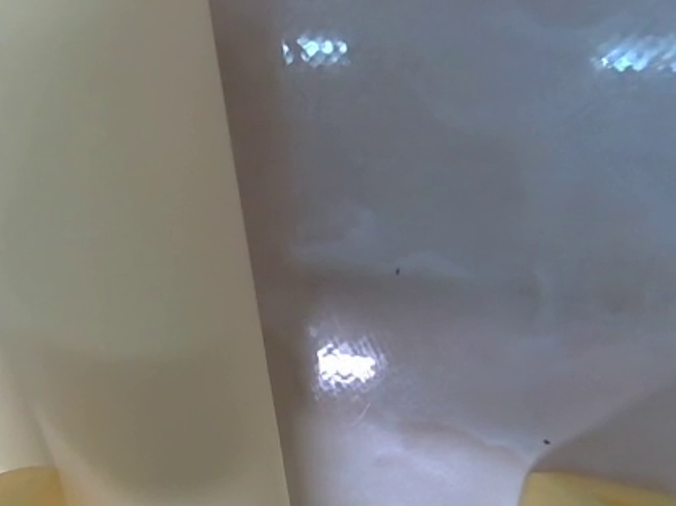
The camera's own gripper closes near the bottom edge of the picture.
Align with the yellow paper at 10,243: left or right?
Hmm, left.

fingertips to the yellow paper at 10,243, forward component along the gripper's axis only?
15 mm or so.

